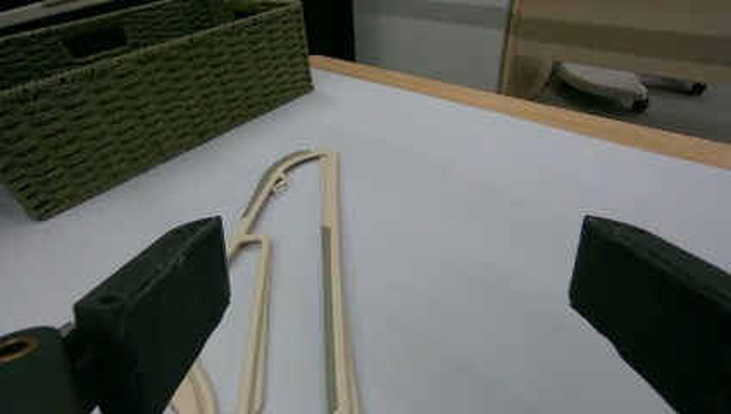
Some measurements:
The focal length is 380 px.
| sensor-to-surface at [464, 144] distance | 41.1 centimetres |
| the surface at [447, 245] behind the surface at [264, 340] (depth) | 5.2 centimetres |
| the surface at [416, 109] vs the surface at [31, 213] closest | the surface at [31, 213] |
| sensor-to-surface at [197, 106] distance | 44.1 centimetres |
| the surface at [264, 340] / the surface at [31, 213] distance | 29.4 centimetres |
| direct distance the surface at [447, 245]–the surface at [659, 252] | 22.8 centimetres |
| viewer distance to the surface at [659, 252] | 7.2 centimetres |
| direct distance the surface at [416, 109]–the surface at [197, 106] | 26.8 centimetres |
